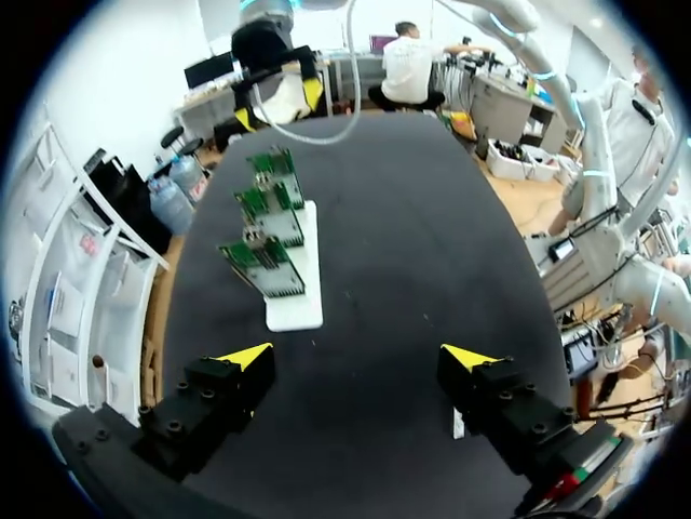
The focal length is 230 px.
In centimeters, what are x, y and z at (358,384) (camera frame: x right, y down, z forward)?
(0.4, 14.7, 25.2)

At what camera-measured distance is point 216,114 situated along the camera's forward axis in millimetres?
2066

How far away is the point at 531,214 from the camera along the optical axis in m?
1.33

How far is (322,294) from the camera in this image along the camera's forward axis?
317mm

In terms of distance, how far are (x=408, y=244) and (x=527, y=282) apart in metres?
0.22

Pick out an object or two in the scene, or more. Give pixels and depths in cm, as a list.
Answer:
- holder [295, 313]: 30.1 cm

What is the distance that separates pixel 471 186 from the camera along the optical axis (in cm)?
41.9

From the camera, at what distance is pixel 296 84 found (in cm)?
146.2

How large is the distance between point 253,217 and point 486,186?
18.09 inches

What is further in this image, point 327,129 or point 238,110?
point 327,129

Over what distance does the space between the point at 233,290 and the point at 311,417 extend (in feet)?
0.74

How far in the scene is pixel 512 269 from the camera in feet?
1.03

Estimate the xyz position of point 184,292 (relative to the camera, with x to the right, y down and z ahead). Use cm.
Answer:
(-31.2, 5.1, 32.5)

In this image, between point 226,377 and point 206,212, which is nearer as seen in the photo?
point 226,377

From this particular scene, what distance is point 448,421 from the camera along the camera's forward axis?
21.6 centimetres

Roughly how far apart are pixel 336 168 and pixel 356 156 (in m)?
0.06

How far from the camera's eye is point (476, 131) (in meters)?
1.61

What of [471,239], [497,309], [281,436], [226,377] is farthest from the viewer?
[471,239]
